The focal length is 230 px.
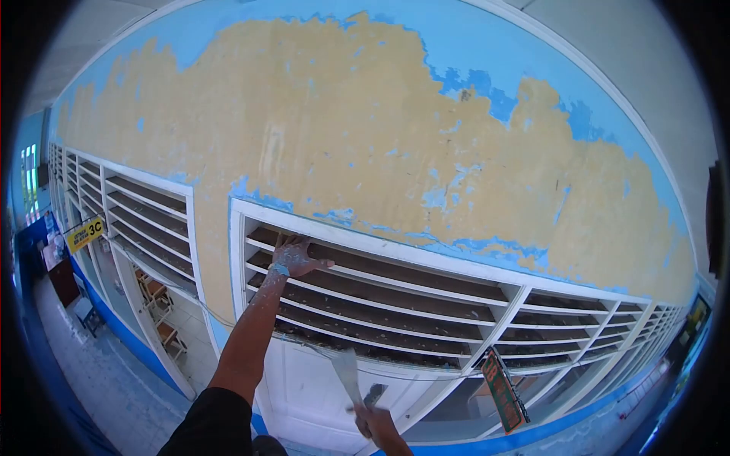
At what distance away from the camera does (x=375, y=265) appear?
24.96 inches

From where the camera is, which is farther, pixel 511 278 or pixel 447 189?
pixel 511 278

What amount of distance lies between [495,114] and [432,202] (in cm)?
25.0

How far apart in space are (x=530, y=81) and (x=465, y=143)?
0.814ft

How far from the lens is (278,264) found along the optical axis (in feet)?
1.634

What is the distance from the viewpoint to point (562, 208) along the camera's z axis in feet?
1.513

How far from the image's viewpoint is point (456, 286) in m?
0.627

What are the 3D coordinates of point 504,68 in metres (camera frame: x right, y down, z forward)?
(0.305, -0.340, 0.371)

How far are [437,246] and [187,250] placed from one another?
32.51 inches

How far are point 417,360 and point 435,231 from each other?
1.773ft

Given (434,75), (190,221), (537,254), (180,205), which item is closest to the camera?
(434,75)

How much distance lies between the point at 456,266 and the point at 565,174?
1.262 ft

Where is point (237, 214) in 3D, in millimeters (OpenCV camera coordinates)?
(-347, -16, 555)

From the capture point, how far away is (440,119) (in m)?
0.434

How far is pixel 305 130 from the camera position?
18.40 inches

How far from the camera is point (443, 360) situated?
2.453ft

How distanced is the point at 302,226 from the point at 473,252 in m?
0.414

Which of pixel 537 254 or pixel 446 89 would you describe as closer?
pixel 446 89

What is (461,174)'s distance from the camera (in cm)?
46.5

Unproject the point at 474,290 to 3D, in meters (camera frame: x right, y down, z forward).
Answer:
(0.316, 0.205, 0.617)

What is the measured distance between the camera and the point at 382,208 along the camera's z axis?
50.7cm

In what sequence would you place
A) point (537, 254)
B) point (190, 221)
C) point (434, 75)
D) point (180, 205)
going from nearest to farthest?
point (434, 75), point (537, 254), point (190, 221), point (180, 205)

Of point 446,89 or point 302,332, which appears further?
point 302,332
